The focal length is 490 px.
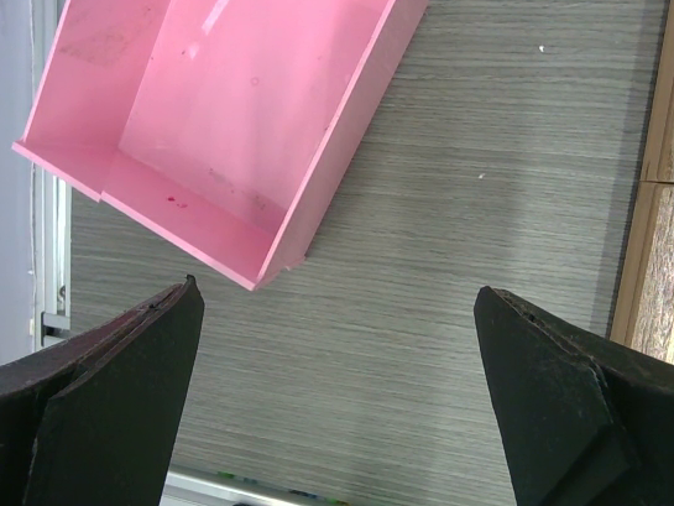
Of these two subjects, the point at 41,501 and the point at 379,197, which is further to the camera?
the point at 379,197

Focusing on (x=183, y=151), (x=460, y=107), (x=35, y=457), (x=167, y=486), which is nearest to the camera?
(x=35, y=457)

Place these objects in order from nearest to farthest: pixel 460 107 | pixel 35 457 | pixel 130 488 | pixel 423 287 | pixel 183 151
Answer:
pixel 35 457 → pixel 130 488 → pixel 460 107 → pixel 423 287 → pixel 183 151

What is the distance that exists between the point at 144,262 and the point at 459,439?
0.231 m

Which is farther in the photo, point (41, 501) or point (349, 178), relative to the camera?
point (349, 178)

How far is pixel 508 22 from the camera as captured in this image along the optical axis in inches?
9.79

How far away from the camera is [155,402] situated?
0.375ft

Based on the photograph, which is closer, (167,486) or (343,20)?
(343,20)

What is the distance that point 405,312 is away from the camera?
0.287 meters

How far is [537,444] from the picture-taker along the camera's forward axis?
104 mm

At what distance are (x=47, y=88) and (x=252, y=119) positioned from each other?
0.348ft

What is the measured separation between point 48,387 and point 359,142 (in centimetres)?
22.4

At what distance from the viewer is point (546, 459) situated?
100mm

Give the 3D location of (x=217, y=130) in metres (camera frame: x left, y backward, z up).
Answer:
(0.073, -0.297, 0.075)

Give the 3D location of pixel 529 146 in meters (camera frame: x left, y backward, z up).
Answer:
(-0.104, -0.255, 0.057)

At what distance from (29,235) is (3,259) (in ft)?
0.082

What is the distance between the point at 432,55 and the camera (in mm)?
261

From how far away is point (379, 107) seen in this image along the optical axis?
27.2cm

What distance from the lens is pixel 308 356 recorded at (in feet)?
1.008

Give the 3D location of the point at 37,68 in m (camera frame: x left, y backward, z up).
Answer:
(0.225, -0.365, 0.139)

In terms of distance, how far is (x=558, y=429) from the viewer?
94 mm

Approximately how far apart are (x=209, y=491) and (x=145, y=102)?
0.265m

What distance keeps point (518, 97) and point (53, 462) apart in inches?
10.00
